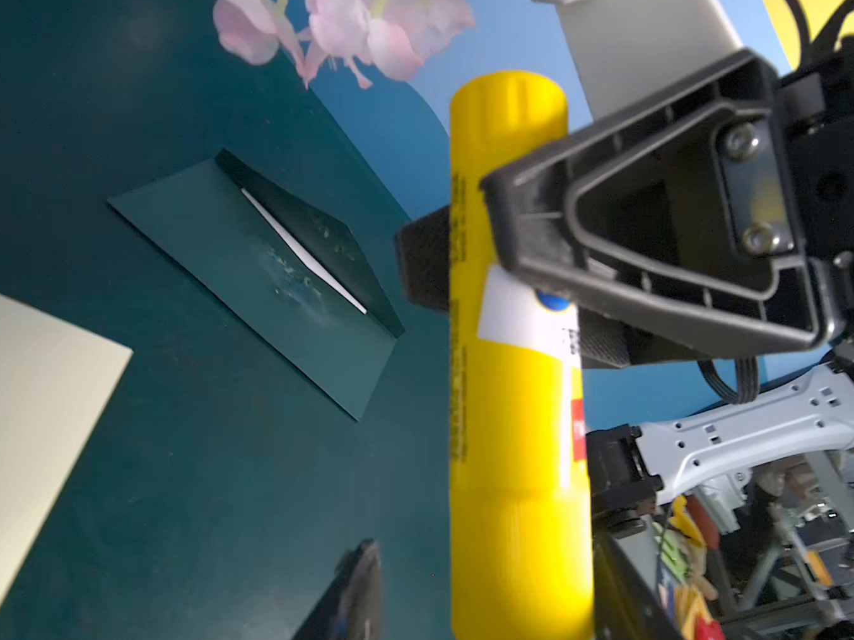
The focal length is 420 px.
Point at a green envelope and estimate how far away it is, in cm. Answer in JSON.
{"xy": [195, 213], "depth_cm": 31.3}
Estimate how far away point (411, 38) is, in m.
0.150
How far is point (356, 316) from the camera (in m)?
0.400
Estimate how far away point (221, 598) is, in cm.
21.4
